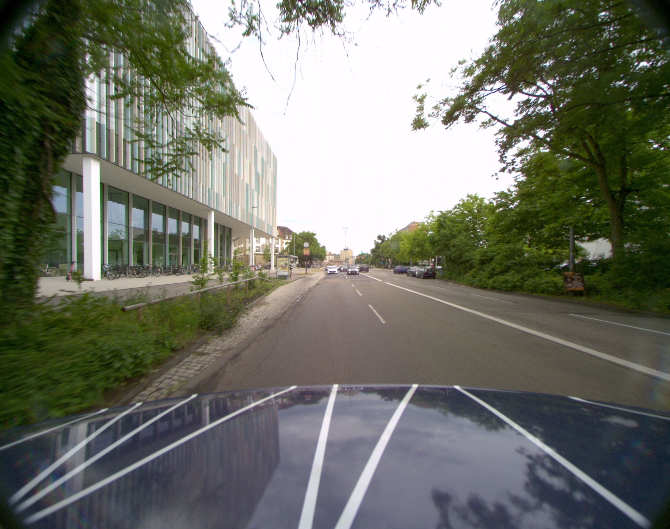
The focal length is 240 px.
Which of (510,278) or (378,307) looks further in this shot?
(510,278)

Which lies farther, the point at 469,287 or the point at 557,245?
the point at 557,245

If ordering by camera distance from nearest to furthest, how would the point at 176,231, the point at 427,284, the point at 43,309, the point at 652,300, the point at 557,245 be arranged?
the point at 43,309
the point at 652,300
the point at 427,284
the point at 557,245
the point at 176,231

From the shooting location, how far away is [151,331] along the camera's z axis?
14.7 feet

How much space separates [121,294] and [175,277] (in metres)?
11.5

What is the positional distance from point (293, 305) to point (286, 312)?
1.53m

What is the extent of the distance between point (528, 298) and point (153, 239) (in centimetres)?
3324

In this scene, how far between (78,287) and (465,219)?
38.3m

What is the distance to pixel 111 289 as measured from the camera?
12721 mm

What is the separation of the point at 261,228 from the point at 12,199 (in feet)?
153

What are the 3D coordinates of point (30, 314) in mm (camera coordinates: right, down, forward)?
(-4009, 618, 3081)

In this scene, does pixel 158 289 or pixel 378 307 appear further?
pixel 158 289

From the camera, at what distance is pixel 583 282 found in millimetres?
10667

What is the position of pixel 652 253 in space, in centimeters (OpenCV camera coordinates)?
(1173, -51, 874)

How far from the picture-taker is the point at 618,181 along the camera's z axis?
39.4 ft

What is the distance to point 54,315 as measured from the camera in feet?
11.8

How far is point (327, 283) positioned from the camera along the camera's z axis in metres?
21.9

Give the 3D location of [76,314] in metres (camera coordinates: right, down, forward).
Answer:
(-4.38, 0.79, 3.96)

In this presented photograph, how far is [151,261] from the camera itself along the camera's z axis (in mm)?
24973

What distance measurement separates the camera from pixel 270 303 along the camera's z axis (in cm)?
1037

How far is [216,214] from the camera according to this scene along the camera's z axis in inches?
1252

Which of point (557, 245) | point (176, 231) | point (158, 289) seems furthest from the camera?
point (176, 231)

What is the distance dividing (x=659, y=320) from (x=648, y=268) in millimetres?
2734
